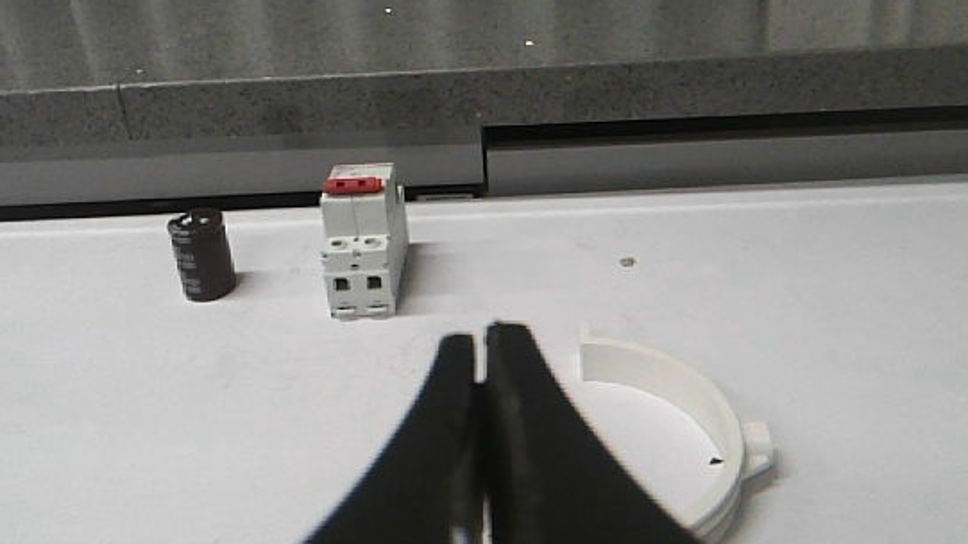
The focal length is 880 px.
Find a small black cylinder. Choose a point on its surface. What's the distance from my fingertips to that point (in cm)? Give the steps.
Where the fingertips would meet: pixel (500, 398), depth ~ 11.7 cm
Small black cylinder: pixel (199, 238), depth ~ 48.8 cm
Forward = object depth - fingertip depth = 48.8 - 11.7 = 37.1 cm
Right of the fingertips ~ -15.6 cm
Down from the fingertips ~ 1.4 cm
Total distance = sqrt(forward**2 + right**2 + down**2) = sqrt(37.1**2 + (-15.6)**2 + 1.4**2) = 40.3 cm
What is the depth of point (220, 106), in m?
0.563
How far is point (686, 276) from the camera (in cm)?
49.5
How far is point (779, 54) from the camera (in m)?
0.543
